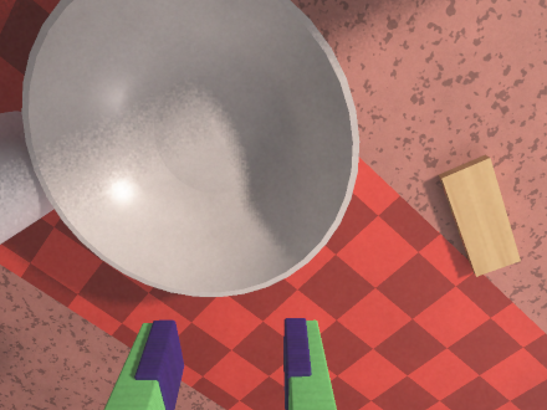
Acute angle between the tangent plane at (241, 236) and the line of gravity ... 46 degrees
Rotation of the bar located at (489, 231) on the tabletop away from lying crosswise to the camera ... 62 degrees
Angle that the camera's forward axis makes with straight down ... 21 degrees
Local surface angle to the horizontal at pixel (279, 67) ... 43 degrees
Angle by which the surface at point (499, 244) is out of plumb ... 90 degrees
